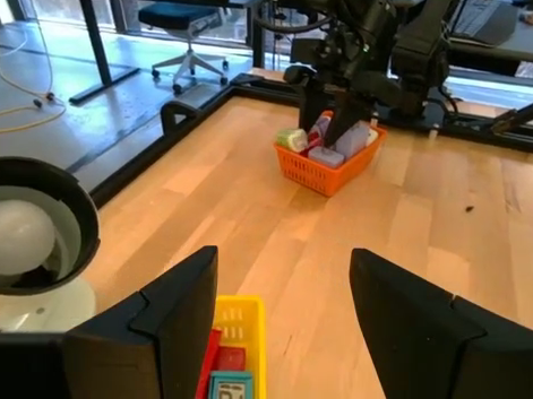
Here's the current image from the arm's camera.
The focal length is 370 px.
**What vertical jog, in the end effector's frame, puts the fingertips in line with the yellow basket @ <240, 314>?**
down: 16.1 centimeters

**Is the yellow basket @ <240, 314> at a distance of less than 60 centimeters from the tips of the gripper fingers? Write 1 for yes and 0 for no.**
1

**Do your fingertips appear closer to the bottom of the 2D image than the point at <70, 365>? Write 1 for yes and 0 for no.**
0

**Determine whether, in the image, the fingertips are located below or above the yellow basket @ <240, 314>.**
above

